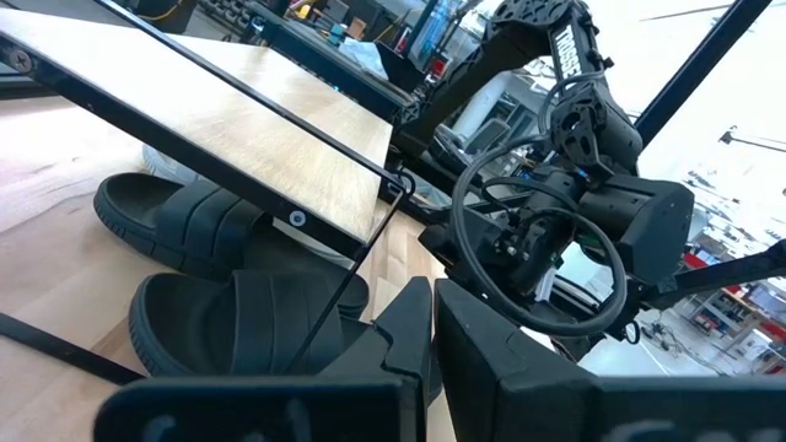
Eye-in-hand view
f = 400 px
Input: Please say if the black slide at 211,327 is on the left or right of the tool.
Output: Left
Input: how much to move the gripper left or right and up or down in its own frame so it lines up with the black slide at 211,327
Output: 12.1 cm left / 8.2 cm down
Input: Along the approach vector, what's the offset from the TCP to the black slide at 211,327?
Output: 10.3 cm
